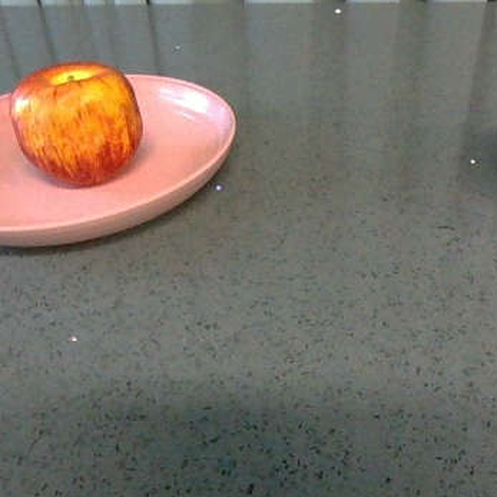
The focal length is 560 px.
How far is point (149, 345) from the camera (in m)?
0.247
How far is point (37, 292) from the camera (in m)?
0.275
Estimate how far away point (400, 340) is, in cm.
24.9
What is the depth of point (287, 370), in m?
0.236
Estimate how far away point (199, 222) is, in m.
0.323
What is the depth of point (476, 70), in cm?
53.4
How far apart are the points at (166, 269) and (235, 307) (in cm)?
4.7
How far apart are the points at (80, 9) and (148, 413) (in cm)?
63.7
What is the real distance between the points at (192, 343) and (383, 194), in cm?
15.3
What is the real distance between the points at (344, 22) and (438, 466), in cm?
55.5
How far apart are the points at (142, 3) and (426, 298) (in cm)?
59.3
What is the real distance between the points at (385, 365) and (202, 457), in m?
0.082
